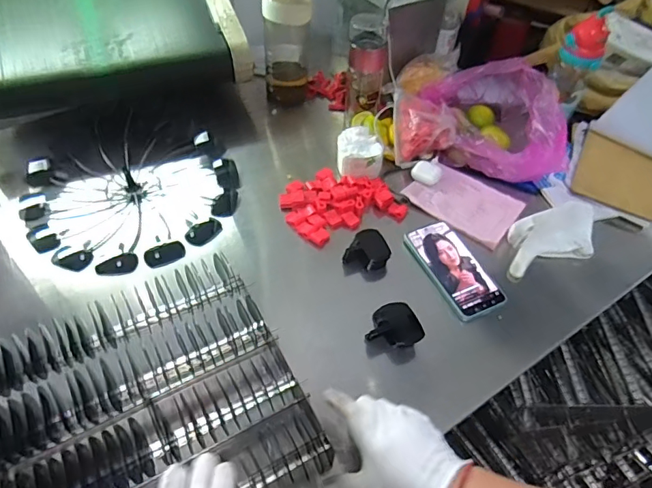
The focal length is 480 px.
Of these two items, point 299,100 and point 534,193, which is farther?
point 299,100

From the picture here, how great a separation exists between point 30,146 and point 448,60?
0.759 metres

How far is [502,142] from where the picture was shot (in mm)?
820

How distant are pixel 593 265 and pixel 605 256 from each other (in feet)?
0.183

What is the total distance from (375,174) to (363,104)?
0.155 metres

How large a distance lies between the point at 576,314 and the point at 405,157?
1056 millimetres

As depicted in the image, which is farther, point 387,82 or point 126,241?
point 387,82

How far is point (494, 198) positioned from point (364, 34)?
0.349 m

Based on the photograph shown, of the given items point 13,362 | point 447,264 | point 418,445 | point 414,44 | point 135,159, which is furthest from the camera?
point 414,44

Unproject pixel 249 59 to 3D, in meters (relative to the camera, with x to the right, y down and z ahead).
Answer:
(-0.138, -0.334, 0.866)

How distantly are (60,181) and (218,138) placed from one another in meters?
0.291

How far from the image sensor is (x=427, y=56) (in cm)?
89.6

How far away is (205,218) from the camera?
75.5 centimetres

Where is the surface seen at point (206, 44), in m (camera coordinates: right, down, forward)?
(-0.214, -0.357, 0.857)

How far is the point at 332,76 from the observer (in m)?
1.021

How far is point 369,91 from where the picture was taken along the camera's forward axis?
862 mm

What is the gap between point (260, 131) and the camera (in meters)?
1.046

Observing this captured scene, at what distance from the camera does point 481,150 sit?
2.567 feet

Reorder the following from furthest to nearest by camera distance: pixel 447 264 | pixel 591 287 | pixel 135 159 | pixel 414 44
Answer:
pixel 591 287 → pixel 414 44 → pixel 135 159 → pixel 447 264

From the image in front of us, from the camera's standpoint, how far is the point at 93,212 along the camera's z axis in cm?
76.1

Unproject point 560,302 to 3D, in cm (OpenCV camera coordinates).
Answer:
(77.4, 19.3, 158.0)

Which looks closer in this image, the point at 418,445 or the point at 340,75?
the point at 418,445

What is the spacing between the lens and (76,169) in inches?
31.65
